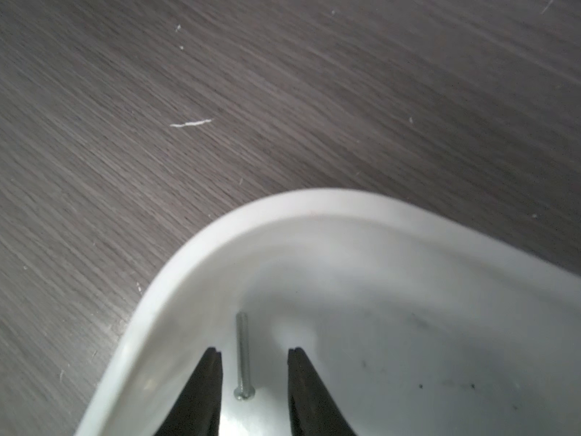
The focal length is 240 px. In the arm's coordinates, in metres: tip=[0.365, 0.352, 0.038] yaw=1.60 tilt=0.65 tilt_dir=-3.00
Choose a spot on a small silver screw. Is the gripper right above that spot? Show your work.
Small silver screw: pixel (243, 392)
Where the gripper would land: (267, 346)
Error right in the image ≈ -0.012 m
Error up in the image ≈ -0.018 m
Image right, in the arm's axes = (cos(yaw), sin(yaw)) = (cos(1.60), sin(1.60)) = (-0.029, 1.000)
Image up, in the arm's axes = (-sin(yaw), cos(yaw)) = (-1.000, -0.029)
Move = error right · image right + error up · image up = -0.012 · (-0.029, 1.000) + (-0.018) · (-1.000, -0.029) = (0.018, -0.011) m
Target = tip + move = (0.365, 0.352) + (0.018, -0.011) = (0.383, 0.341) m
Distance to move = √(0.018² + (-0.011)²) = 0.021 m
Lined up (within 0.02 m)? 0.021 ≥ 0.02, so no
